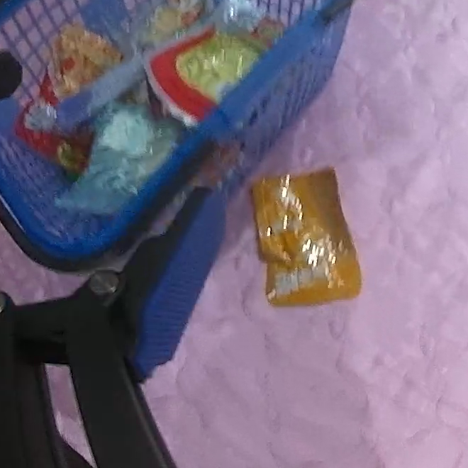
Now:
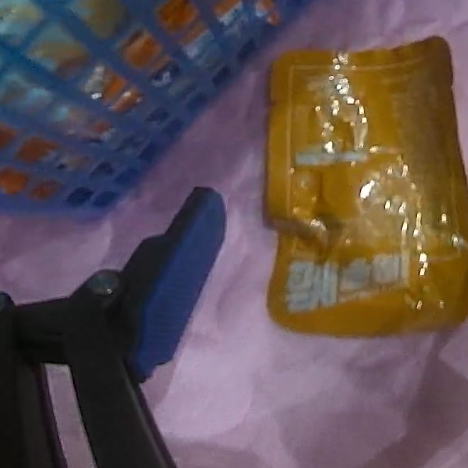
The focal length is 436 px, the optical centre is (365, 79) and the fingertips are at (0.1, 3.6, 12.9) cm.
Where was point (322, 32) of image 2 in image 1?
[273, 167]
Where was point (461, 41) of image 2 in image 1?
[341, 168]
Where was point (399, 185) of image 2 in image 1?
[319, 236]
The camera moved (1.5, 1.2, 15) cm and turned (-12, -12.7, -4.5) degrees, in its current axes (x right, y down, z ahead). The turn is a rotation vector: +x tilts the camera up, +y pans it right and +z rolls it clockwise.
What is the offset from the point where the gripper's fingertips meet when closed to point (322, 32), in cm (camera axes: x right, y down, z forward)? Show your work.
Same point in image 1: (273, 167)
Lens distortion: too large to triangulate
Estimated depth ≈ 14.3 cm
Right of the camera = (x - centre x) * depth / focal length = (322 - 365) * 14.3 / 436 = -1.4 cm
Down from the camera = (y - centre y) * depth / focal length = (32 - 79) * 14.3 / 436 = -1.5 cm
Offset = (right, down, depth) - fingertips = (-1.4, -1.5, 14.3) - (0.1, 3.6, 12.9) = (-1.5, -5.1, 1.4) cm
Between the fingers? no
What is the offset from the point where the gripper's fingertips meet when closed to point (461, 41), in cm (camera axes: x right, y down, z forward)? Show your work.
Same point in image 1: (341, 168)
Lens distortion: too large to triangulate
Estimated depth ≈ 14.0 cm
Right of the camera = (x - centre x) * depth / focal length = (461 - 365) * 14.0 / 436 = 3.1 cm
Down from the camera = (y - centre y) * depth / focal length = (41 - 79) * 14.0 / 436 = -1.2 cm
Offset = (right, down, depth) - fingertips = (3.1, -1.2, 14.0) - (0.1, 3.6, 12.9) = (3.0, -4.8, 1.1) cm
Between the fingers? no
